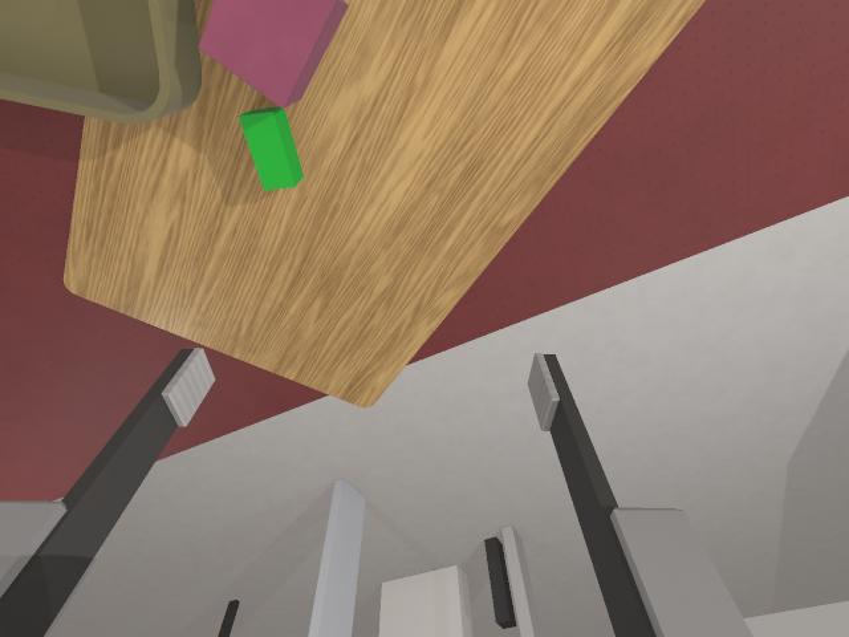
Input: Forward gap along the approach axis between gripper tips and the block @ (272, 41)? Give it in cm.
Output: 23.8 cm
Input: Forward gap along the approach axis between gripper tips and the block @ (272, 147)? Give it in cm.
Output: 26.7 cm
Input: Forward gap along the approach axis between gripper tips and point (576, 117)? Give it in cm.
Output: 30.7 cm
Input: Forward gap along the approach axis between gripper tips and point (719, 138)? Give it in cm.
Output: 31.2 cm
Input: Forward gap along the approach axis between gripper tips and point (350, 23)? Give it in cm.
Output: 30.1 cm
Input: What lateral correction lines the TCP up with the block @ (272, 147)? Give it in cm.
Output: left by 11.3 cm
